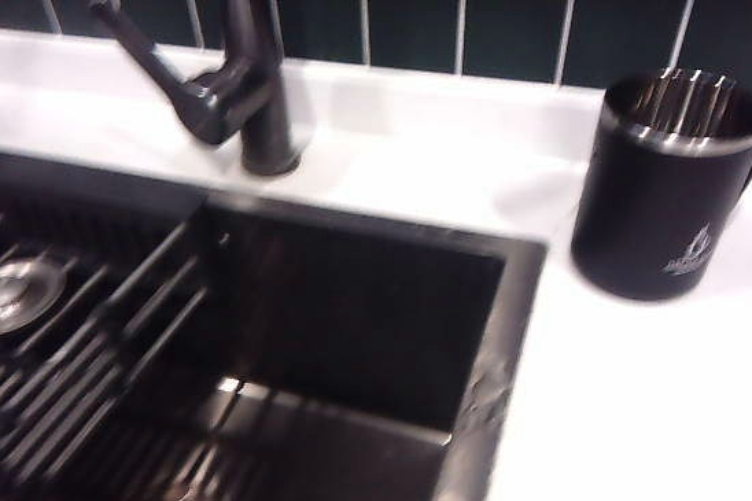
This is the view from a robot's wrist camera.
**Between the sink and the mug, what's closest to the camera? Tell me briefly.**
Looking at the sink and the mug, the camera sits closer to the mug.

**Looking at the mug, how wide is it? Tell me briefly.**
In reality, the mug is 8.3 cm wide.

